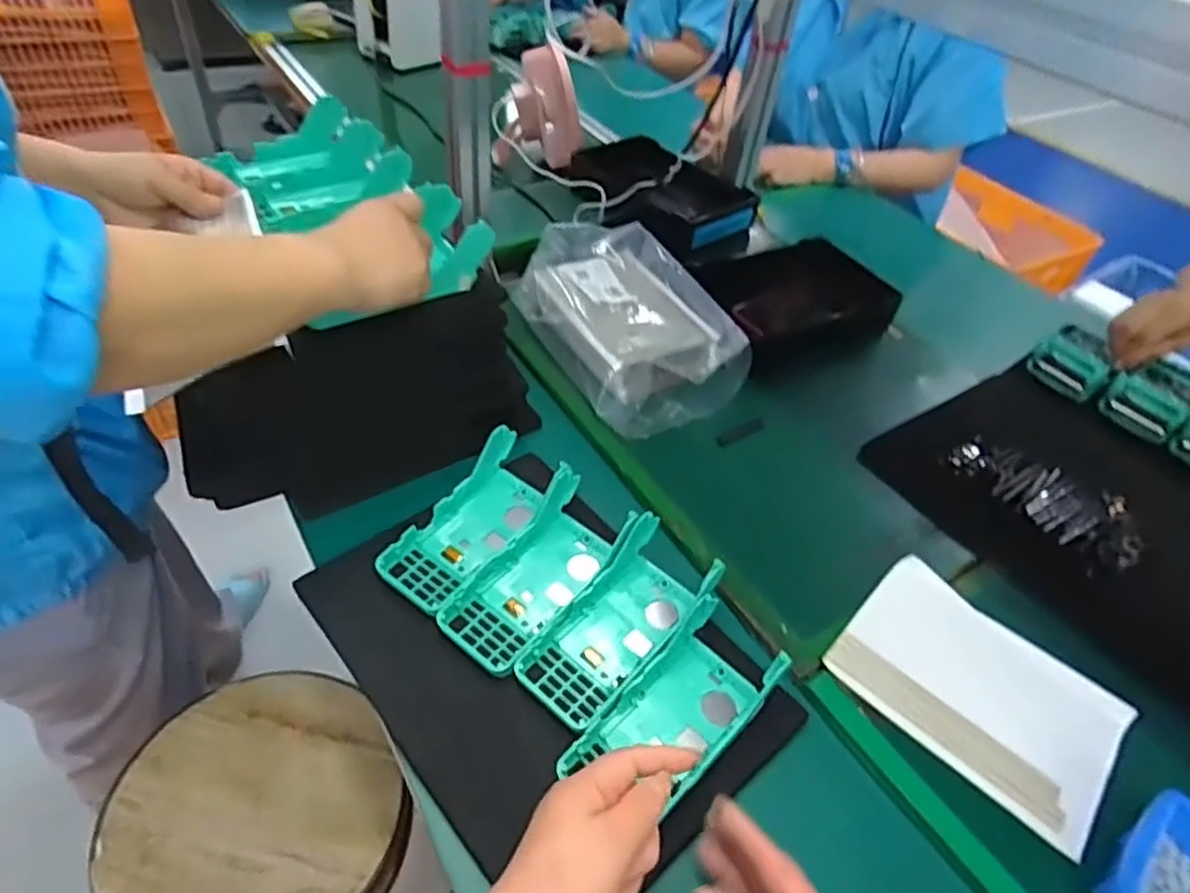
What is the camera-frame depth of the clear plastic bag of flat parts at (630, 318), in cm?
79.3
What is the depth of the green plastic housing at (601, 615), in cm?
54.6
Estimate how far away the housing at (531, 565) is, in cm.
56.6
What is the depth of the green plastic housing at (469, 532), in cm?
59.8
